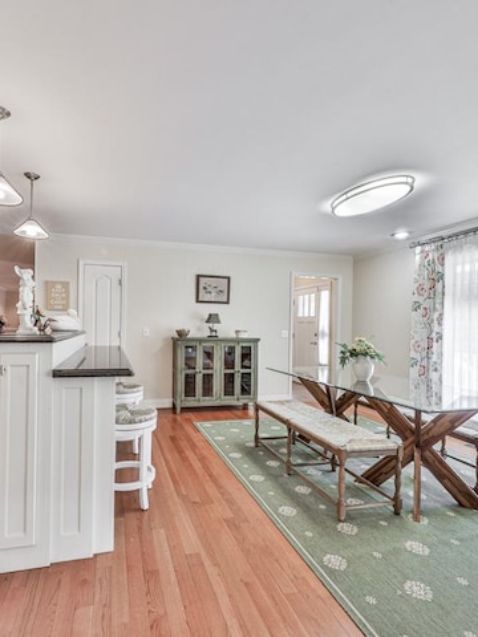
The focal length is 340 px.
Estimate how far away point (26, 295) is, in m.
1.77
